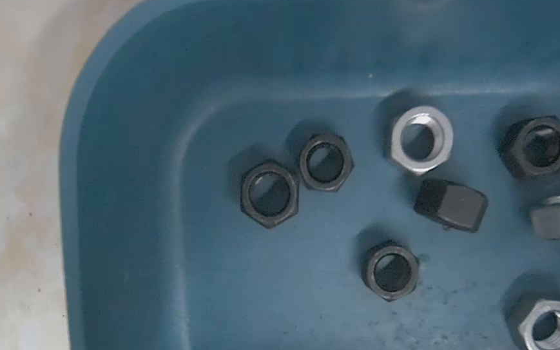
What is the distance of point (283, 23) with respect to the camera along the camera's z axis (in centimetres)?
13.6

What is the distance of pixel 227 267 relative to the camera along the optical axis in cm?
18.3

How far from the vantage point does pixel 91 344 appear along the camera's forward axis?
130mm

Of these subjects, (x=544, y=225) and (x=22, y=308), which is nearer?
(x=544, y=225)

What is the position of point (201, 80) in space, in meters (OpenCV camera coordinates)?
(-0.029, -0.031, 0.168)

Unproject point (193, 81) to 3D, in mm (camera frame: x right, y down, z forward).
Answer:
(-32, -31, 165)

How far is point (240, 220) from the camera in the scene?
0.183 m

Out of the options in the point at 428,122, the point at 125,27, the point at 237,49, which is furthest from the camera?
the point at 428,122

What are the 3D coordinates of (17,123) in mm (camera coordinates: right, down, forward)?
(-115, -20, 190)

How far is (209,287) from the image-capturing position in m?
0.183

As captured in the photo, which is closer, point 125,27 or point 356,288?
point 125,27

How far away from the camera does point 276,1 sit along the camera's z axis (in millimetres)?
125

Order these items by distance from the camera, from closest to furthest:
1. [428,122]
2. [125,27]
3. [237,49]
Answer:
[125,27] < [237,49] < [428,122]

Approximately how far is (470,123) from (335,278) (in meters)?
0.079

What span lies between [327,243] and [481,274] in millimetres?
64

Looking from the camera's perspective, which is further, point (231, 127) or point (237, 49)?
point (231, 127)

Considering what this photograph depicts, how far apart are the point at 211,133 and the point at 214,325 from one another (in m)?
0.077

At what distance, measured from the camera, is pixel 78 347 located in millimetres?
126

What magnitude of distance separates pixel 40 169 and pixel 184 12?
0.109 m

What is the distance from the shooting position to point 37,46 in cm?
18.9

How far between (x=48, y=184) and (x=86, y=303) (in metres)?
0.081

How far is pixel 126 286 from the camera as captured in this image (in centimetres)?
15.3

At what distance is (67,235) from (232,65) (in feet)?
0.264
